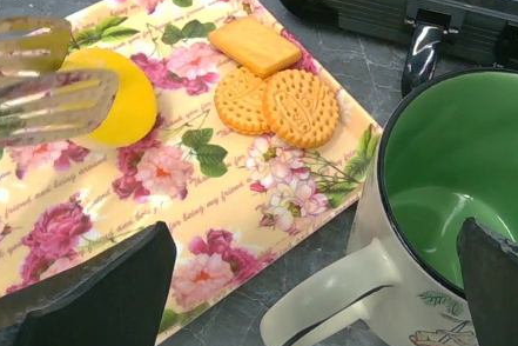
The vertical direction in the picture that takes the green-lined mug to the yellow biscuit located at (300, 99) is up.
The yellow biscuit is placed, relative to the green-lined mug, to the left in this shot.
